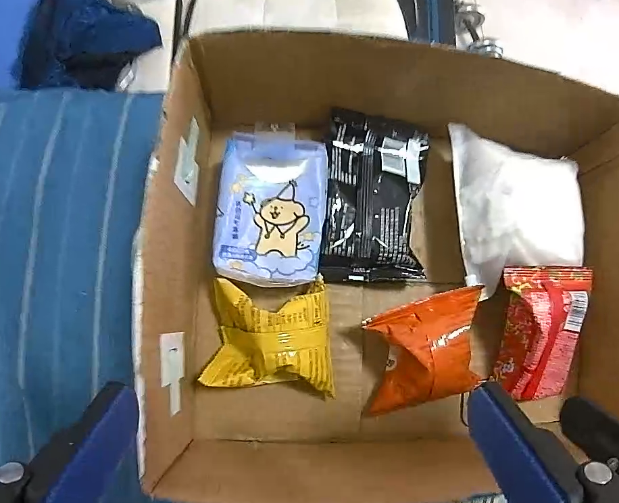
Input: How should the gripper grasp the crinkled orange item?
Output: Gently, without crushing or tearing it
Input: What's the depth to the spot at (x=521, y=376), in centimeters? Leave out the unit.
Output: 25
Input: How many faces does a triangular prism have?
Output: Five faces
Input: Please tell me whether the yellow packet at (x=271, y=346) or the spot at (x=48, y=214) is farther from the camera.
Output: spot at (x=48, y=214)
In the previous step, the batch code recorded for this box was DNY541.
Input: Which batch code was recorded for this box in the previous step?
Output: The recorded batch code was DNY541.
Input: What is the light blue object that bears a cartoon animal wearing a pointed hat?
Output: A plastic-wrapped packet
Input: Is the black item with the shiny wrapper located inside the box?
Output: Yes, the black item is inside the box.
